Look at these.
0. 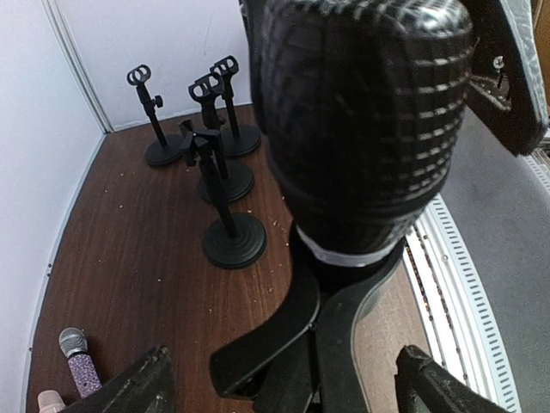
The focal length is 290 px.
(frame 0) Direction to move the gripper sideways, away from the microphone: right.
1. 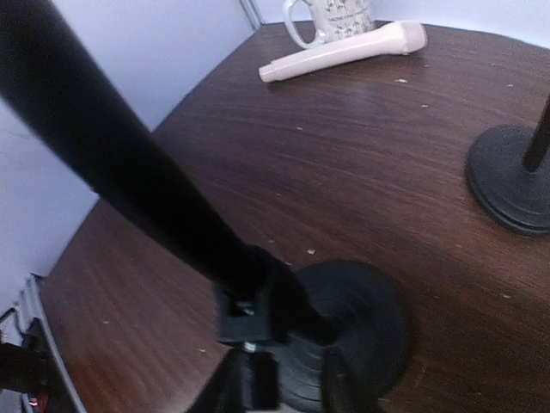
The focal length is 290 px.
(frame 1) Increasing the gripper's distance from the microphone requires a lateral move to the left.
